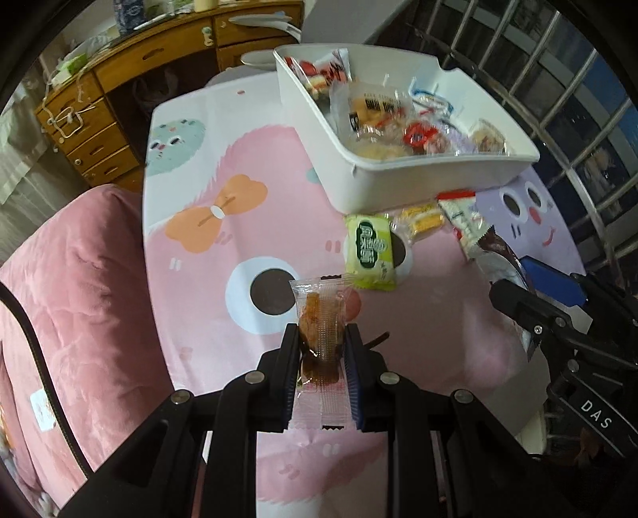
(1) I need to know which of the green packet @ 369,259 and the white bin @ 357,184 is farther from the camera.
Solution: the green packet
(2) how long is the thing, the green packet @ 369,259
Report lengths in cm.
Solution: roughly 6.6 centimeters
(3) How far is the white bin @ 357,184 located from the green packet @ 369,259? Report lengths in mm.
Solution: roughly 65 millimeters
